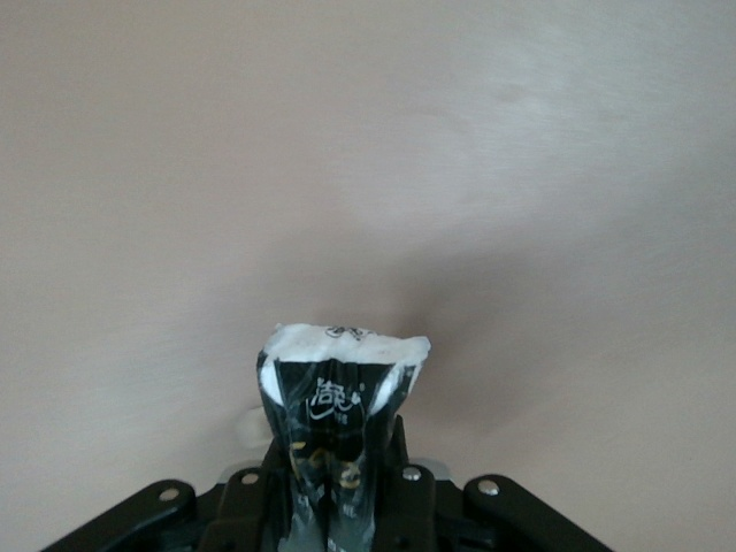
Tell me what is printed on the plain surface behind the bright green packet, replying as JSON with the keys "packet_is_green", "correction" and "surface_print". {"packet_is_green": false, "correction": "The packet is black and white, not bright green.", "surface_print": null}
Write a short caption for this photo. Gripper holding a packet
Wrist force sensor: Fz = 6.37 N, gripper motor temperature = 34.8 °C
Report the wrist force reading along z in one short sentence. The wrist force along z is 6.37 N.
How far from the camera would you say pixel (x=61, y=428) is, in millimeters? 233mm.
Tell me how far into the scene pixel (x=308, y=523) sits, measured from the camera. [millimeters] 115mm.
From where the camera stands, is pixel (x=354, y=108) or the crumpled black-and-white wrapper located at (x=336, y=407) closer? The crumpled black-and-white wrapper located at (x=336, y=407).
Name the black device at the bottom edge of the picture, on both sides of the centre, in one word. Gripper
